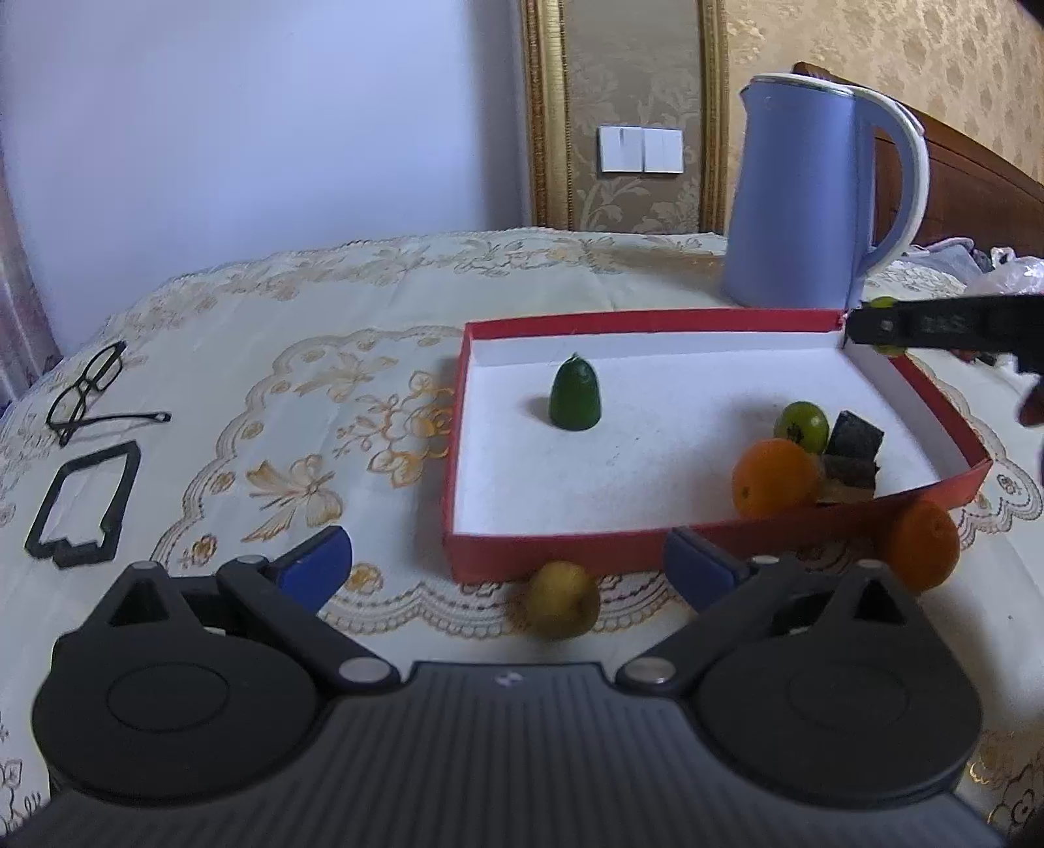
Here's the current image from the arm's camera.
The dark green fruit at x=575, y=396 is approximately 2.9 cm in width.
Lengthwise, the dark green fruit at x=575, y=396 comes in at around 4.4 cm.
The yellow fruit at x=563, y=601 lies at roughly 16.5 cm from the camera.
Between the small green fruit at x=801, y=428 and the red tray, the object deeper in the scene is the small green fruit.
